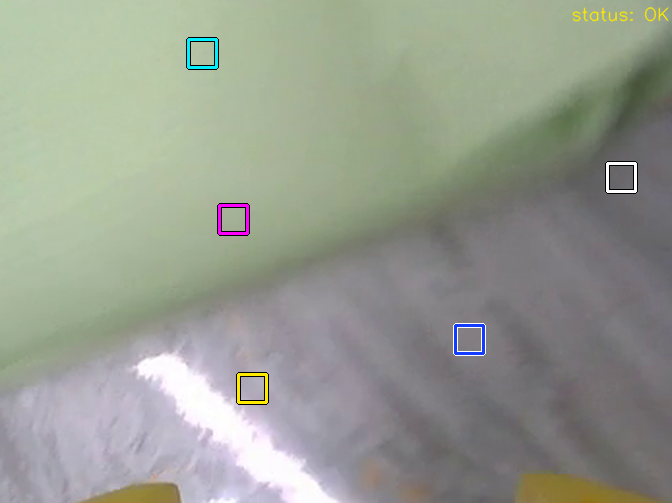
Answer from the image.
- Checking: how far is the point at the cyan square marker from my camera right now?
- 14.1 cm
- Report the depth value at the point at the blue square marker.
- 12.6 cm
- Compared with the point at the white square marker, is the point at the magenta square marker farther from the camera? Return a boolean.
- True
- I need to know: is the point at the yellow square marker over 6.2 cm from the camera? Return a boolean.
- True
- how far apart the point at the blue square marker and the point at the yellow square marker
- 4.0 cm
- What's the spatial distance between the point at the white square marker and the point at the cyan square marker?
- 7.8 cm
